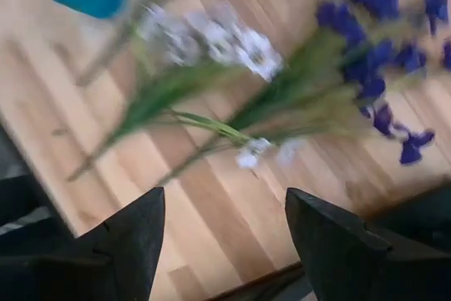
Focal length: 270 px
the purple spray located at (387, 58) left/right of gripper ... right
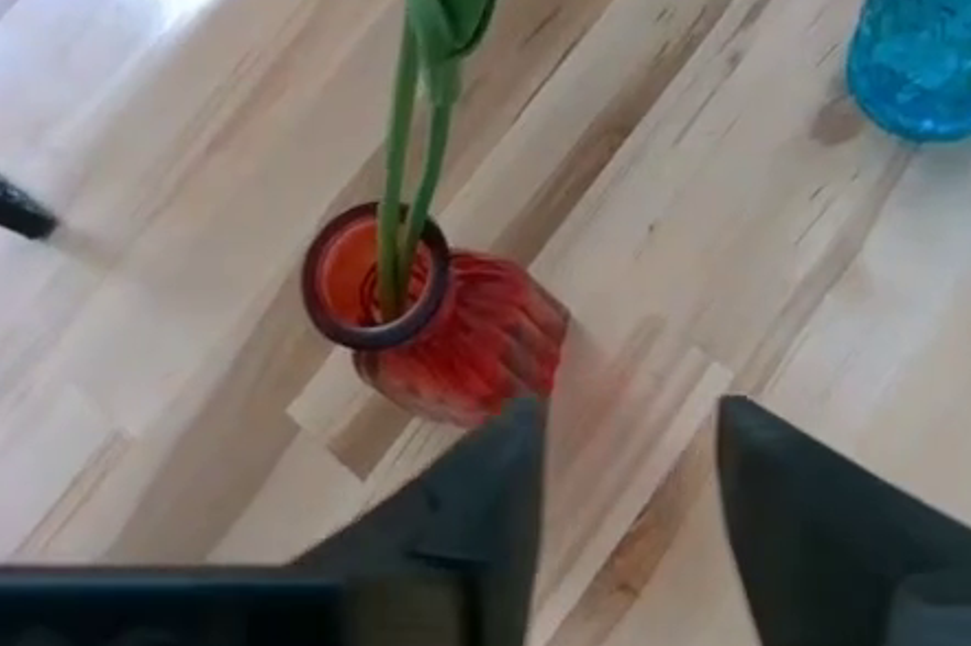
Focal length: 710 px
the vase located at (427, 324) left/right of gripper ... left
